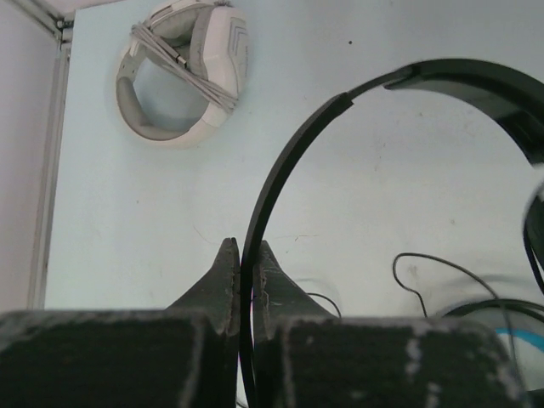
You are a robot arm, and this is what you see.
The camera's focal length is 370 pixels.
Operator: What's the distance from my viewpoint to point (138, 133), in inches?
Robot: 19.0 in
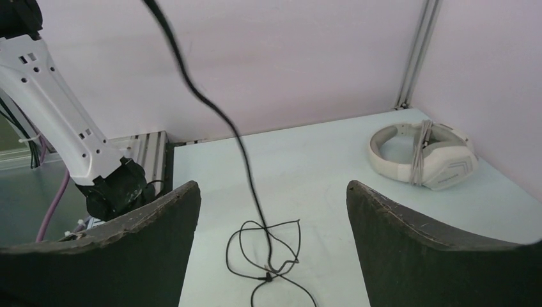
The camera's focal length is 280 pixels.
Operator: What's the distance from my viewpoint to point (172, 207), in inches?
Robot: 4.4 in
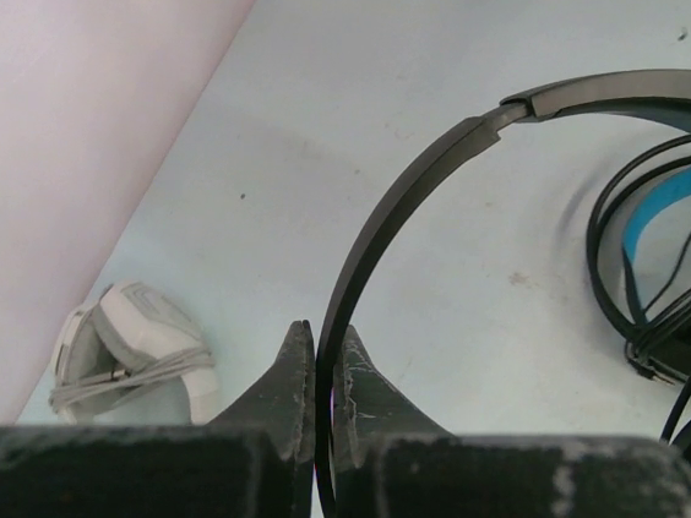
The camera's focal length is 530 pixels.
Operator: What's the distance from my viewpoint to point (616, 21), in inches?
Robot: 18.1 in
